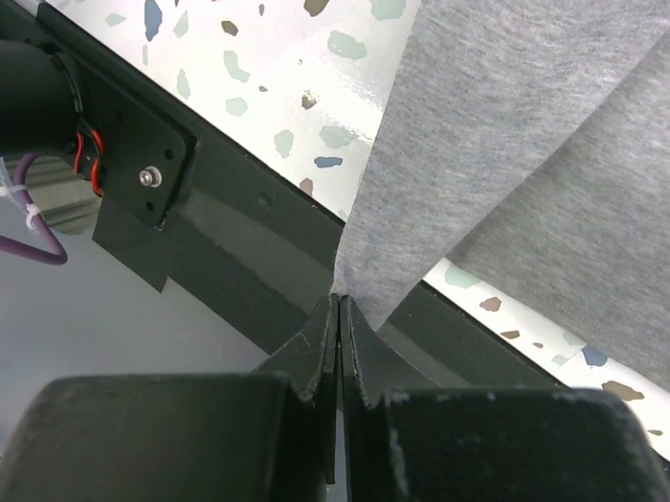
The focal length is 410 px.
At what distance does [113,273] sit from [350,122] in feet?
0.706

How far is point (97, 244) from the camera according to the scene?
30.0cm

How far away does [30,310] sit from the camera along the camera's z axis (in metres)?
0.365

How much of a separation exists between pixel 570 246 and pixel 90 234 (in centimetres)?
31.2

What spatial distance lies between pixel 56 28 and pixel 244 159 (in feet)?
0.486

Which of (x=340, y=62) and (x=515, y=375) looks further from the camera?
(x=515, y=375)

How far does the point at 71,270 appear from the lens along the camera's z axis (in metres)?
0.326

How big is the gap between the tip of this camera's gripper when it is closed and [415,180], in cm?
6.8

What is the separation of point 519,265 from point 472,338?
51mm

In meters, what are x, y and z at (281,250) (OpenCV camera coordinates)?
(-0.038, -0.004, 0.251)

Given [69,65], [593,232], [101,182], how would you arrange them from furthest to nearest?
[101,182]
[69,65]
[593,232]

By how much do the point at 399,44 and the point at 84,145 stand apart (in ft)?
0.682

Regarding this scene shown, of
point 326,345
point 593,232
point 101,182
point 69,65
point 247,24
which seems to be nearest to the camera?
point 326,345

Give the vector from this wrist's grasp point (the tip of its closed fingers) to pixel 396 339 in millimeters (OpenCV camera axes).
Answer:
(33, 31, 96)

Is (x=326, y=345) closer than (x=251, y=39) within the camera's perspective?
Yes

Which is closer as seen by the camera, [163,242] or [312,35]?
[312,35]

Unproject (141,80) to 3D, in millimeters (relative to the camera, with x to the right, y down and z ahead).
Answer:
(-122, -107, 246)

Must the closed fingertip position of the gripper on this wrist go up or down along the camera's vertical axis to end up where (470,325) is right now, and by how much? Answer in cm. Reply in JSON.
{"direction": "down", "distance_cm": 2.0}

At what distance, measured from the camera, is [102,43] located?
0.817 ft

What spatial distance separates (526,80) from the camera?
17.1 cm

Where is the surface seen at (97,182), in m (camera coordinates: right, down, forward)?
(-0.163, -0.050, 0.270)

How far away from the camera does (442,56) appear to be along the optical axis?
176 millimetres

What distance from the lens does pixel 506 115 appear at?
175 mm

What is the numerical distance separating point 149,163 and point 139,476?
25.8 cm

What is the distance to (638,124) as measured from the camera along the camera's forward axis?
0.554 feet

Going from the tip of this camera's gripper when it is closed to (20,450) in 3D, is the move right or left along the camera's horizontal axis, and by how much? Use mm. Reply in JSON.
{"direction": "left", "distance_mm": 23}

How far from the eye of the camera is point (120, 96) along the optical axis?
243 mm
